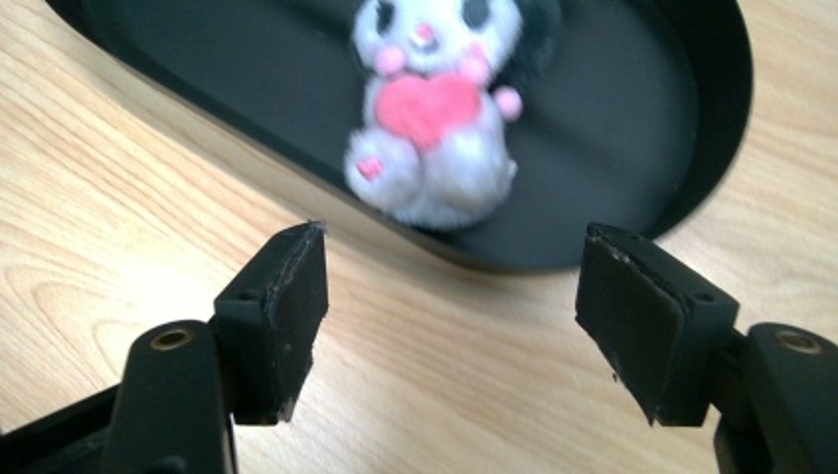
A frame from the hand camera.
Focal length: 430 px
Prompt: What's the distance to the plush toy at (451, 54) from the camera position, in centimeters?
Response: 13.4 centimeters

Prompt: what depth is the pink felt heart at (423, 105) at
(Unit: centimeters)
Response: 12.7 centimeters

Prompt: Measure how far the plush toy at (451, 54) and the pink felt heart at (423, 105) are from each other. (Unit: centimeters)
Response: 2.2 centimeters

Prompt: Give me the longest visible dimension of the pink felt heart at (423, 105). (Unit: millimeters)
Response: 31 millimeters

